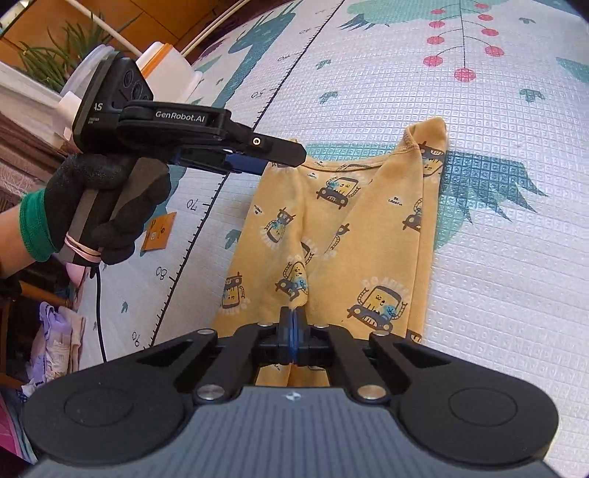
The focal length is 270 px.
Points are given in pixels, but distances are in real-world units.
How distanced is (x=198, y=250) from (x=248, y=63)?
1.456 ft

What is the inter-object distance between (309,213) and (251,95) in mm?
293

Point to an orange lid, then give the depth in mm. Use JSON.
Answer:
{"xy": [156, 59], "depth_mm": 530}

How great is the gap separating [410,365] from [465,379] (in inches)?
0.64

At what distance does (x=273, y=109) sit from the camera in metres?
0.34

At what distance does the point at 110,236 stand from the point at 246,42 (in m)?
0.69

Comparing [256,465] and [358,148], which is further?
[358,148]

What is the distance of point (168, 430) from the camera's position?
0.04m

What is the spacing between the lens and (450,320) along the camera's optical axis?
140 millimetres

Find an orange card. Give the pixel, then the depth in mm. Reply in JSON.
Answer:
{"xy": [158, 235], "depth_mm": 382}

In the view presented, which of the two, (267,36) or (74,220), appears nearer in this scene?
(74,220)

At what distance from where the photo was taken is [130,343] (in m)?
0.33

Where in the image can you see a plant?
(51, 55)

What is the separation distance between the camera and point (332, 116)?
267 mm

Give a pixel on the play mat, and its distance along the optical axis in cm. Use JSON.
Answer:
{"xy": [496, 257], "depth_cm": 13.5}

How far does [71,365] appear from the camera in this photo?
452 millimetres

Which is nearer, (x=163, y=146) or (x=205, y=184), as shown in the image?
(x=163, y=146)

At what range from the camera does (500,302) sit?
125mm

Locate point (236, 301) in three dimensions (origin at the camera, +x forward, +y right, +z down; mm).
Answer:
(227, -46, 45)

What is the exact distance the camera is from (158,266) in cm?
35.0

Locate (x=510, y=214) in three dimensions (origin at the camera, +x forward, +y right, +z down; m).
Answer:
(0.137, 0.144, -0.022)
